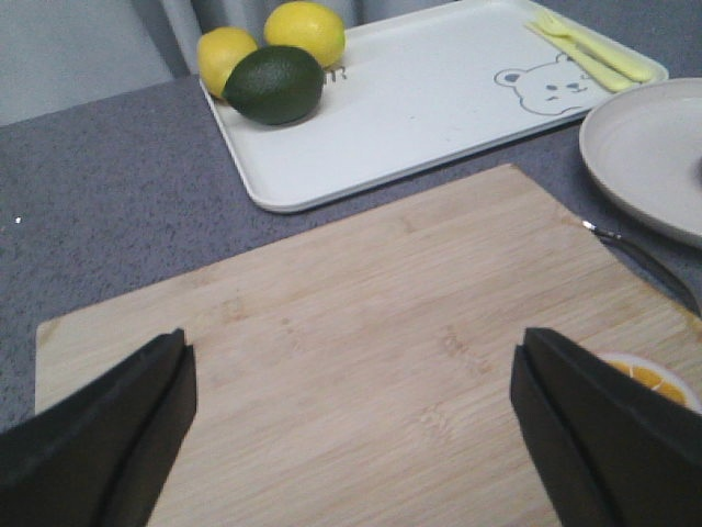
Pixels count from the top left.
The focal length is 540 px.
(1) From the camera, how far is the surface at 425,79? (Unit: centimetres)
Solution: approximately 52.1 centimeters
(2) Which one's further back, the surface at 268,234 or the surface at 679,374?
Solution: the surface at 268,234
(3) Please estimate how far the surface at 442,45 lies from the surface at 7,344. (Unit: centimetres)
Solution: approximately 47.3 centimeters
